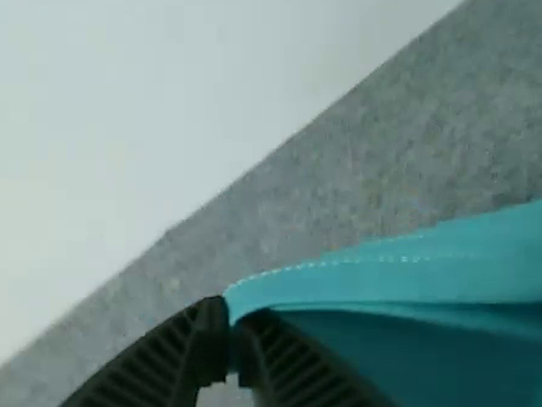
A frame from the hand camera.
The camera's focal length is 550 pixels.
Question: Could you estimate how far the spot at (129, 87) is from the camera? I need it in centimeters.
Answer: Roughly 39.9 centimeters.

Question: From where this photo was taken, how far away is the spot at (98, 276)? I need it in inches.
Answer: Roughly 19.8 inches.

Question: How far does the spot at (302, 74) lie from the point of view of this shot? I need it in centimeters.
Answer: Roughly 44.3 centimeters.

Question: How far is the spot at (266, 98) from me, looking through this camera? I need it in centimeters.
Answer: Roughly 44.5 centimeters.

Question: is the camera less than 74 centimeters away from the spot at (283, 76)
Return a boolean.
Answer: True

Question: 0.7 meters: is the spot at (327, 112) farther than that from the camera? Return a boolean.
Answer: False

